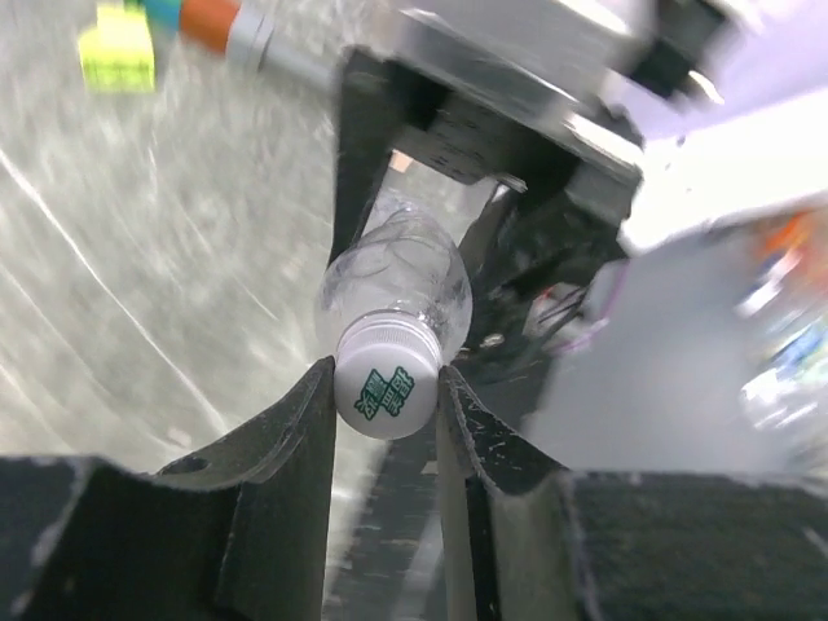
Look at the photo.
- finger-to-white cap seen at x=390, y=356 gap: 1.4 centimeters
